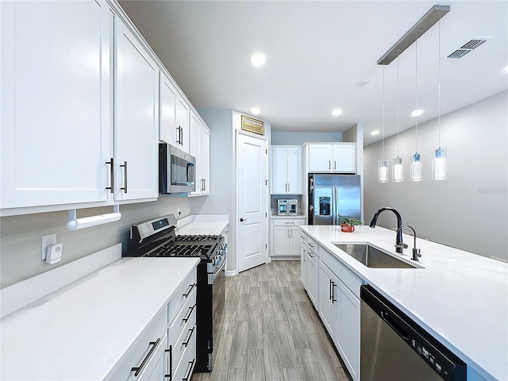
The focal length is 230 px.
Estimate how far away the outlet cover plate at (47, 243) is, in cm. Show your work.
Edge pixels: (44, 234), (44, 260)
Physical span ≈ 12.1 cm
Span in pixels = 260 − 234 = 26 px
Distance = focal length × physical span / span in pixels = 230 × 12.1 / 26 = 107.0 cm
